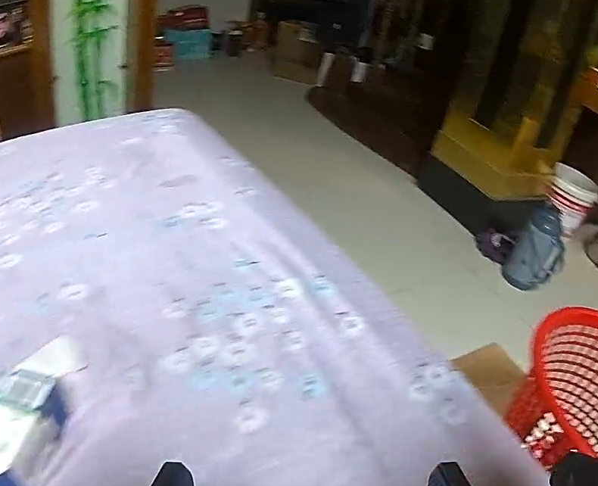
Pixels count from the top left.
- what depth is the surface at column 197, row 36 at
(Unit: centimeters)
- 395.4 cm
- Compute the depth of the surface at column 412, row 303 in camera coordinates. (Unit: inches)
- 63.0 in
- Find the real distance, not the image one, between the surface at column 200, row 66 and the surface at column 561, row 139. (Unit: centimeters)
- 298.4 cm
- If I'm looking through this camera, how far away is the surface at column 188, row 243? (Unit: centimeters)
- 44.0 cm
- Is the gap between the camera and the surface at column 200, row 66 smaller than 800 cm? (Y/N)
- Y
